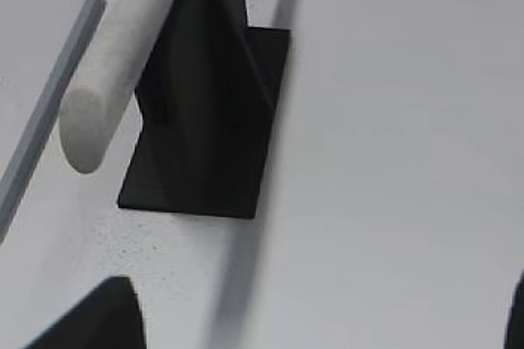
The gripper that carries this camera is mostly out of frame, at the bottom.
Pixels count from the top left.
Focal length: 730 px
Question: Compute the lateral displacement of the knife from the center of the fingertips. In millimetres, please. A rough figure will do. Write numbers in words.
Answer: left seventy-nine millimetres

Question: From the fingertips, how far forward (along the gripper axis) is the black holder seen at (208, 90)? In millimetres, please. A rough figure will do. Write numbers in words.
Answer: two hundred eighty-four millimetres

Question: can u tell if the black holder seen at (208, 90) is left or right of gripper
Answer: left

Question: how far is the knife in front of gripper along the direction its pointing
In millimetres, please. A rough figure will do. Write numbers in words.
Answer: one hundred sixty-eight millimetres

